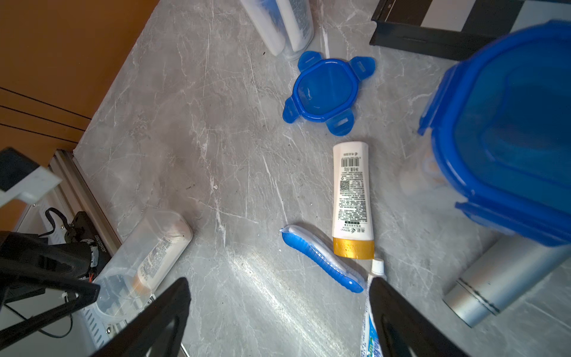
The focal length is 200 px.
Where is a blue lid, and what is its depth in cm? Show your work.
Location: (326, 87)
Edge pixels: (296, 79), (355, 98)
Apparent size = sqrt((355 - 296)**2 + (98 - 79)**2) = 62 px
Physical size ~ 8.6 cm
Depth = focal length * physical size / apparent size = 200 * 8.6 / 62 = 27.7 cm
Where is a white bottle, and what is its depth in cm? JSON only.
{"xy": [354, 243], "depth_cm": 21.1}
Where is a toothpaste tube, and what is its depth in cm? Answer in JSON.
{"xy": [369, 337], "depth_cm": 20.5}
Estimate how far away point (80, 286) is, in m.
0.187
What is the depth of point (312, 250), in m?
0.234
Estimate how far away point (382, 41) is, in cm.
24.8
